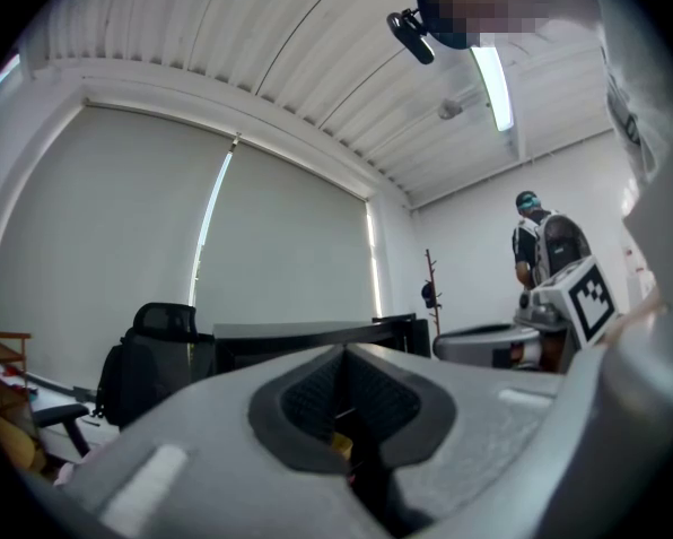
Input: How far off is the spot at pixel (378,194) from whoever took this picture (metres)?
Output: 2.108 metres.
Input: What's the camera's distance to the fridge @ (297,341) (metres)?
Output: 0.223 metres.
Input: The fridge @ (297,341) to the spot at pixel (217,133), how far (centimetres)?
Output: 186.1 centimetres.
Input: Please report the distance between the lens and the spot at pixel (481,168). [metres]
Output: 1.746 metres.
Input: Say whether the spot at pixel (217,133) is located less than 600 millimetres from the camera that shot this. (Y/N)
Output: N.
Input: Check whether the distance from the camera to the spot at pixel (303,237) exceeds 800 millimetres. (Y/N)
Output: Y.
